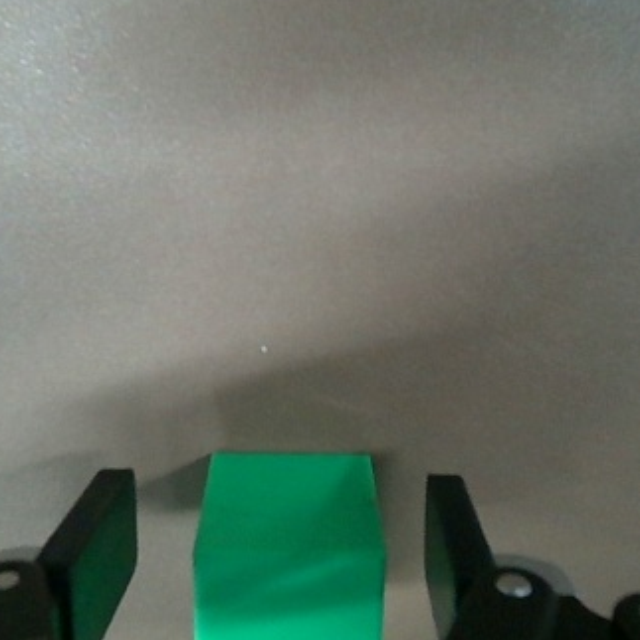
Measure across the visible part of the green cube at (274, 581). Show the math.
Real size ≈ 3.3 cm
Edge pixels: (193, 581), (385, 581)
Apparent size = 385 - 193 = 192 px
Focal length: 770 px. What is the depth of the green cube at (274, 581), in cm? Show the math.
Depth = focal length · real size / apparent size = 770 · 3.3 / 192 = 13.2 cm
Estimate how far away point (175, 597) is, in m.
0.169
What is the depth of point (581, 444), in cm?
15.9
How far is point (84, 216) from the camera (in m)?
0.148
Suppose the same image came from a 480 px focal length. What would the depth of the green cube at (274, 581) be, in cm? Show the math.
Depth = focal length · real size / apparent size = 480 · 3.3 / 192 = 8.2 cm
